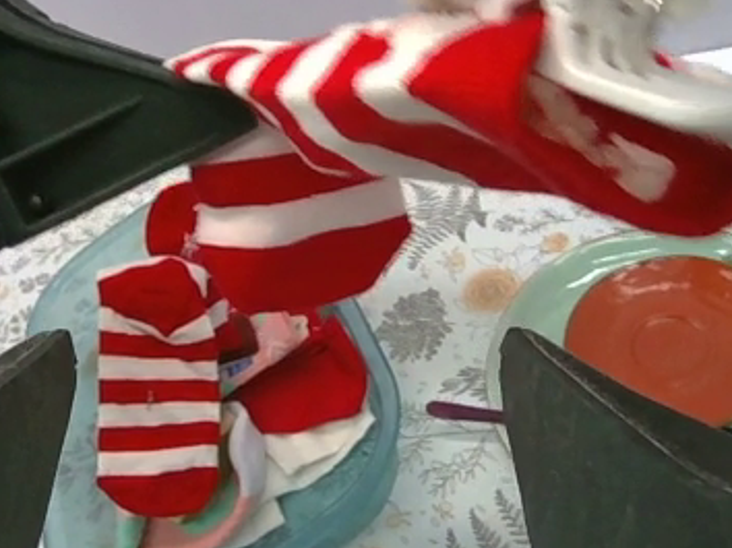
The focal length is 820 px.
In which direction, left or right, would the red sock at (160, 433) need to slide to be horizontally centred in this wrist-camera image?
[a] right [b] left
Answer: a
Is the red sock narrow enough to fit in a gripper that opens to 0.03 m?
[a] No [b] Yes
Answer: a
